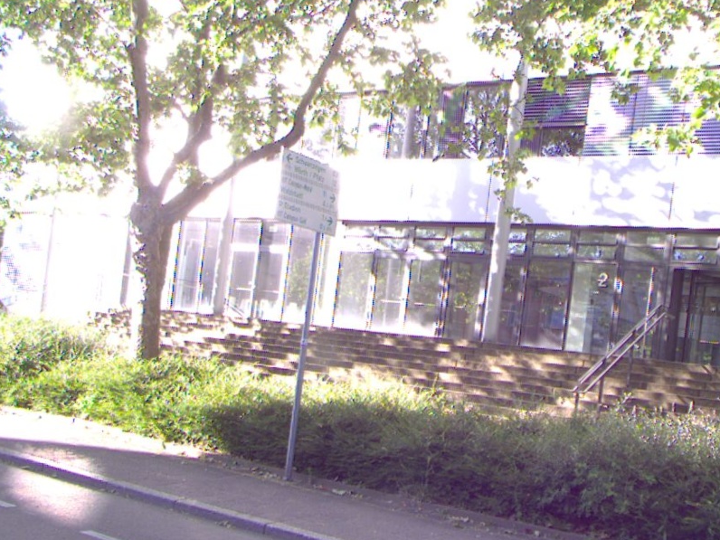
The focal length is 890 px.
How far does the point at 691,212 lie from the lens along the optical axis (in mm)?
20811

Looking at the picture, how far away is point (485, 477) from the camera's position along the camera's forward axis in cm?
895

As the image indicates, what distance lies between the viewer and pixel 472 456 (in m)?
9.40

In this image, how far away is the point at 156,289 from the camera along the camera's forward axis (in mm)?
13113

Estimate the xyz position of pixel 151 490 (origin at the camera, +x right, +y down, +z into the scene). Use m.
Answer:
(-2.08, 2.14, 8.98)

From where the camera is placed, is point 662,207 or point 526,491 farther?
point 662,207

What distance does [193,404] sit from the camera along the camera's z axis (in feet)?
38.4

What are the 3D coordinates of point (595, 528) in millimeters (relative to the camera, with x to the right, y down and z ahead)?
(2274, 2395, 8262)

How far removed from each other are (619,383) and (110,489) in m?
10.1

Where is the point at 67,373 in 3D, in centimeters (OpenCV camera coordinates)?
(-430, 149, 1351)

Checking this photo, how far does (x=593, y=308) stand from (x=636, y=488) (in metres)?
15.3

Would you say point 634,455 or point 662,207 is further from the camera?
point 662,207

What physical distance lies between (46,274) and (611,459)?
77.0 ft

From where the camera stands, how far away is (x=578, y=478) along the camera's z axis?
27.2 feet

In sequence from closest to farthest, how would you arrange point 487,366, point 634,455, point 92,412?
1. point 634,455
2. point 92,412
3. point 487,366

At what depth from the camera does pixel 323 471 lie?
33.5ft

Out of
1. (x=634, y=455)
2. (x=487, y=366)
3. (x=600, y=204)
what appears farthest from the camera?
(x=600, y=204)

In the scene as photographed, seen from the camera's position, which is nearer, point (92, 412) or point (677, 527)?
point (677, 527)

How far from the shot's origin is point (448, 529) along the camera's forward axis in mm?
8346

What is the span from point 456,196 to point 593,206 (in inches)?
160

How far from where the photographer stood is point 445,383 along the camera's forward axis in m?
17.1

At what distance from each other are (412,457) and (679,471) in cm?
289

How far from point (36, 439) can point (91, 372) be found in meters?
2.09
